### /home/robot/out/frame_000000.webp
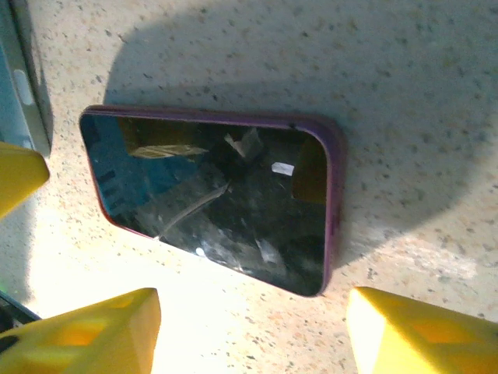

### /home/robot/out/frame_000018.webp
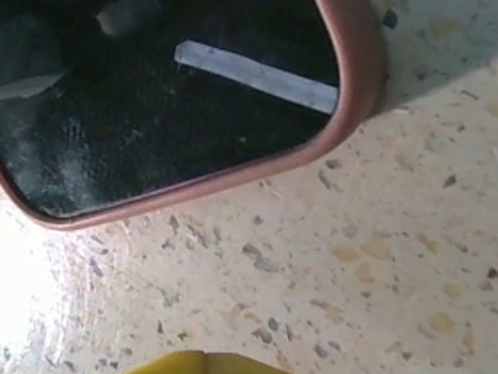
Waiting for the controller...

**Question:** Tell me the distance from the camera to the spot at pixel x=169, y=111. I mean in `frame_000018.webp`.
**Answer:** Close to 4.0 inches.

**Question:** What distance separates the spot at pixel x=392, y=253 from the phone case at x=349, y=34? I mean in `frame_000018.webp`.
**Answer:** The distance is about 1.3 inches.

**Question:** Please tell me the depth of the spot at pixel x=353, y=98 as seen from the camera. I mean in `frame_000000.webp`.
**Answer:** About 4.3 inches from the camera.

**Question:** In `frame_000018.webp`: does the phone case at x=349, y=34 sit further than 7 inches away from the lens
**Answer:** no

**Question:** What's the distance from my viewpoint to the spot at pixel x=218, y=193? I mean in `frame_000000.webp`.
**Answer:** The camera is 5.4 inches from the spot at pixel x=218, y=193.

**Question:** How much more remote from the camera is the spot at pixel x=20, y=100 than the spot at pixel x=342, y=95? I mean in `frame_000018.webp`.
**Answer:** 1.1 inches, approximately.

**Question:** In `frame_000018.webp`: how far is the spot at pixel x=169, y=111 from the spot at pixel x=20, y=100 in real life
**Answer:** It comes to 1.2 inches.

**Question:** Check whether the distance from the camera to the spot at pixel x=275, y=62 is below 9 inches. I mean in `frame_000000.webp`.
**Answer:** yes

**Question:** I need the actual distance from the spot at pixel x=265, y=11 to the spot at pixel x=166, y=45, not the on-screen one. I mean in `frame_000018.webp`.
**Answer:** I'd say 0.7 inches.

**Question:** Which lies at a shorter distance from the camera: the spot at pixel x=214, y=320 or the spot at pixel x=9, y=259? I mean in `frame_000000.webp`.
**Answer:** The closer one is the spot at pixel x=214, y=320.

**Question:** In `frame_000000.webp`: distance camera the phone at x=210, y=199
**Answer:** Roughly 5.6 inches from the viewpoint.

